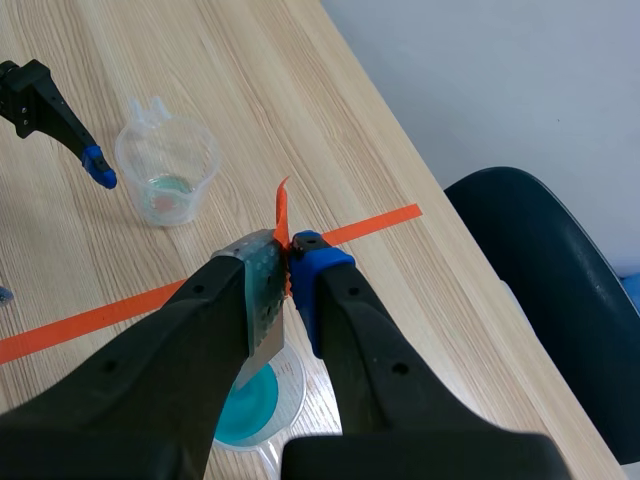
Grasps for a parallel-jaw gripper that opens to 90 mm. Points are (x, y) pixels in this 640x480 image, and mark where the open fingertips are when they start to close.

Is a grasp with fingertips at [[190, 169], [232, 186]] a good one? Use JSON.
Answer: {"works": true}

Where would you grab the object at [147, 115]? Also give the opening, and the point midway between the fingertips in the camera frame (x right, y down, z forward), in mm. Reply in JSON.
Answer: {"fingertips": [[183, 165], [238, 185]], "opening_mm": 58, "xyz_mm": [-118, -64, 402]}

